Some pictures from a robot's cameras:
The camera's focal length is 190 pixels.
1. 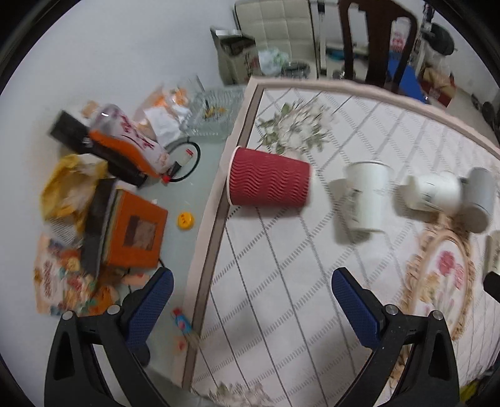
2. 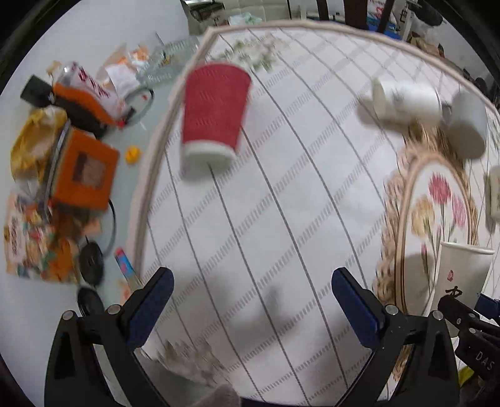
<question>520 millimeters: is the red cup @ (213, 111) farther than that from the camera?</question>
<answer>no</answer>
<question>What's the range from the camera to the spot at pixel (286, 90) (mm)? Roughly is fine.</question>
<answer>270</answer>
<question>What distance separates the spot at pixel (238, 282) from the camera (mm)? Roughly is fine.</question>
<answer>241</answer>
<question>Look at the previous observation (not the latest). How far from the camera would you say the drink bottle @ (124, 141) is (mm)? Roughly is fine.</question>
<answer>291</answer>
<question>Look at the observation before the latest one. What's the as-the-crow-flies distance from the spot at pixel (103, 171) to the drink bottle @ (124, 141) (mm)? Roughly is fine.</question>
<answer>72</answer>
